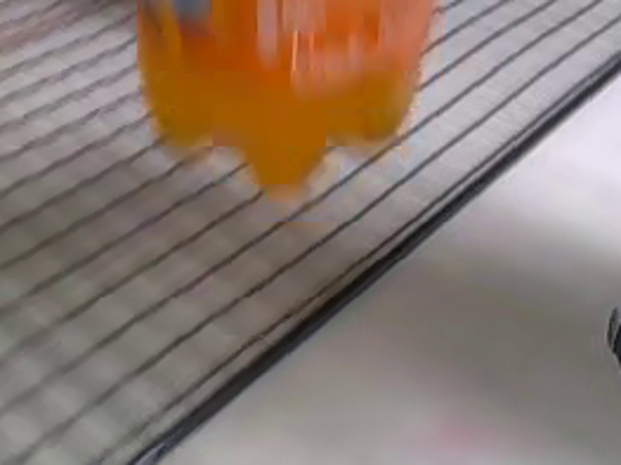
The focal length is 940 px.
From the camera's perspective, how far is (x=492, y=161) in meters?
0.280

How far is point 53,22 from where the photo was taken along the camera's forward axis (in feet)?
1.052

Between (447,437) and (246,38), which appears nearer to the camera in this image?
(246,38)

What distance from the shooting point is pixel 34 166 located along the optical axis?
0.259m

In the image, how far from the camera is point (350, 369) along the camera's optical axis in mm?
214

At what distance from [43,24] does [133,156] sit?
0.085 m

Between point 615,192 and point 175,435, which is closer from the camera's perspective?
point 175,435

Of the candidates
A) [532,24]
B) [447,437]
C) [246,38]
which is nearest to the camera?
[246,38]

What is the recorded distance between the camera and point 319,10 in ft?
0.559

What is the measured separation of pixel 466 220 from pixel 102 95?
118 mm

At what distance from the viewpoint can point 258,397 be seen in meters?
0.205

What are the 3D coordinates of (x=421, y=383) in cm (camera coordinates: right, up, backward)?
(2.4, -3.4, -21.3)

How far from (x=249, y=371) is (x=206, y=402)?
1.3cm

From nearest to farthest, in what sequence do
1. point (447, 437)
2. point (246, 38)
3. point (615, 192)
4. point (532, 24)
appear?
point (246, 38), point (447, 437), point (615, 192), point (532, 24)

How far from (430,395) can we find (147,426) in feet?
0.208

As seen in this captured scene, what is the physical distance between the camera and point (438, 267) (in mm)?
242

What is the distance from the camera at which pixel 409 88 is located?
0.651 feet

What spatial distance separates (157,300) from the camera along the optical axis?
22.4cm

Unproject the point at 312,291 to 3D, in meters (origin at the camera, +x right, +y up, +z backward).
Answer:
(0.000, -0.015, -0.231)

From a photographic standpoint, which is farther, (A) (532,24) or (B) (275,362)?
(A) (532,24)

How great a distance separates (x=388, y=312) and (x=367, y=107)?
60mm

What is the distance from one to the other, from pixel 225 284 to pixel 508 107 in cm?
12.2

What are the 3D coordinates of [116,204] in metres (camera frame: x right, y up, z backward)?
(-0.053, 0.008, -0.250)
